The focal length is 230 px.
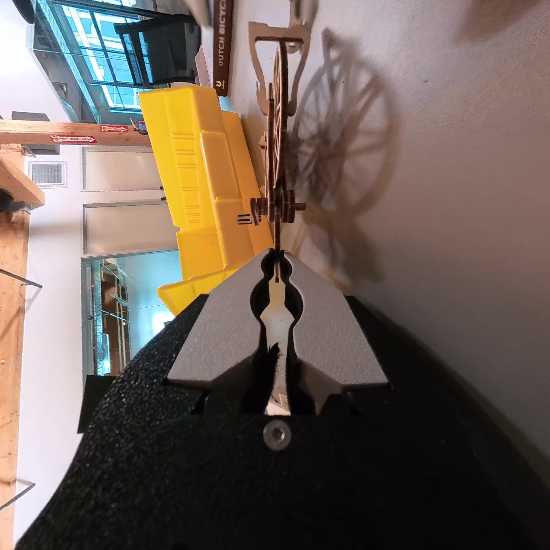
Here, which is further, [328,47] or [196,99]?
[196,99]

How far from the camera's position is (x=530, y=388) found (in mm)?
55

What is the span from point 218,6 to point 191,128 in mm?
110

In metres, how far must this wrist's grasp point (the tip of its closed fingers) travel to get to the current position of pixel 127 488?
0.13

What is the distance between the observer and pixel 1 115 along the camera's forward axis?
3497mm

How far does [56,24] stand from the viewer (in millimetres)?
3677

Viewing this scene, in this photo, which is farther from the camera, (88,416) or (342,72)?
(88,416)

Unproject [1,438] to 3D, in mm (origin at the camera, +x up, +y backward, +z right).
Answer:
(-1890, -2668, -3165)

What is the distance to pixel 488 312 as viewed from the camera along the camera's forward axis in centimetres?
6.2

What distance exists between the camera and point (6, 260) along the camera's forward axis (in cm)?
322.5

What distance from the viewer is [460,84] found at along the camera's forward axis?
6.0 centimetres

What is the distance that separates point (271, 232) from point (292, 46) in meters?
0.13

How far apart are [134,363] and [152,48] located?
85.04 inches

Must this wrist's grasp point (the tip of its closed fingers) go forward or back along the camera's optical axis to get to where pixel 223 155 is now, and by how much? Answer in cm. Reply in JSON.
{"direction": "forward", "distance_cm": 5.9}

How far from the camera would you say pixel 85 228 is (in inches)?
147.73

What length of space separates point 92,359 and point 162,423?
14.075ft

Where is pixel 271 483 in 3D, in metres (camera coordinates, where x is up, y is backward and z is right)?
(-0.039, -0.043, -0.001)

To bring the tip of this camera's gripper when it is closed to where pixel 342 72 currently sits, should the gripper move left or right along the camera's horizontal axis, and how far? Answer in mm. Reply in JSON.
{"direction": "right", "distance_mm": 29}

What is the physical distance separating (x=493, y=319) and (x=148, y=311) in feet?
13.67

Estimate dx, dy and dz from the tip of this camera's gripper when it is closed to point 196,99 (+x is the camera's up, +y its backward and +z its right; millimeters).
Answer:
(159, -76, -78)

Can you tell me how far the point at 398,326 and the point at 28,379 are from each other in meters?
4.48

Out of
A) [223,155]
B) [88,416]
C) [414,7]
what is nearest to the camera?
[414,7]

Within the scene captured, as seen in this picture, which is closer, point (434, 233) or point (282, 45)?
point (434, 233)

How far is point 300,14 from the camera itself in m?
0.12

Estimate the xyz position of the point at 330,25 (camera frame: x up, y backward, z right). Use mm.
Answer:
(111, -103, 25)

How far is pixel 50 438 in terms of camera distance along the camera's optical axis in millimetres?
2831

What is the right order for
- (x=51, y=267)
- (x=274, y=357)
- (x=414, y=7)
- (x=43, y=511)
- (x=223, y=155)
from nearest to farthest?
1. (x=43, y=511)
2. (x=414, y=7)
3. (x=223, y=155)
4. (x=274, y=357)
5. (x=51, y=267)
